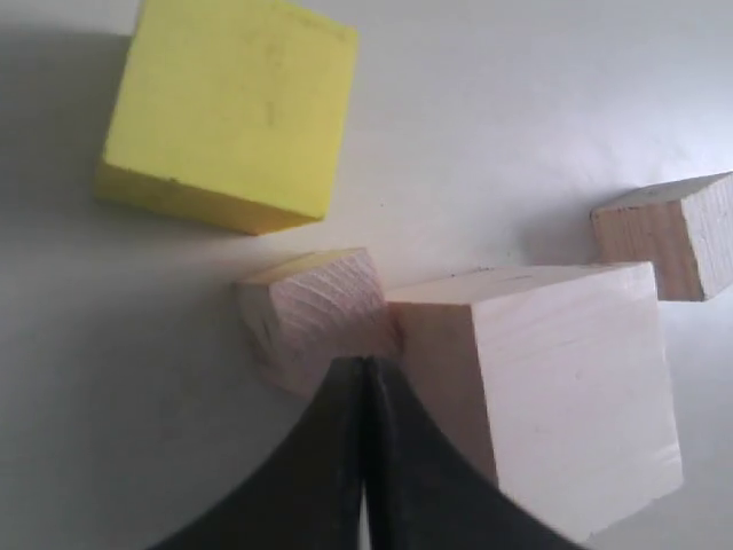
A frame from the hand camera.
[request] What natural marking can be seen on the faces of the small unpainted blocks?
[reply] wood grain lines
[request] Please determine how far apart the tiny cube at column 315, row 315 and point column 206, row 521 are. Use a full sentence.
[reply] Going straight from the tiny cube at column 315, row 315 to point column 206, row 521 covers 11.4 cm.
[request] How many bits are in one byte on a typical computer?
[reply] eight
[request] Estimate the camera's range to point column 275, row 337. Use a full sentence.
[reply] Seen from the camera, point column 275, row 337 lies at a depth of 17.6 cm.
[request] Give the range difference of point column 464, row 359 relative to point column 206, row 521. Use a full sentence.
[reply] The range offset of point column 464, row 359 beyond point column 206, row 521 is 10.5 cm.
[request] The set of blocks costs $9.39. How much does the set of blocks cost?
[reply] $9.39
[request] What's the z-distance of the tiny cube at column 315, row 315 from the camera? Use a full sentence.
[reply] In camera coordinates, the tiny cube at column 315, row 315 has a depth of 17.6 cm.
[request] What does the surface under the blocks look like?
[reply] plain and pale grey-white
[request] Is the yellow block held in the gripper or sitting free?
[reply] sitting free
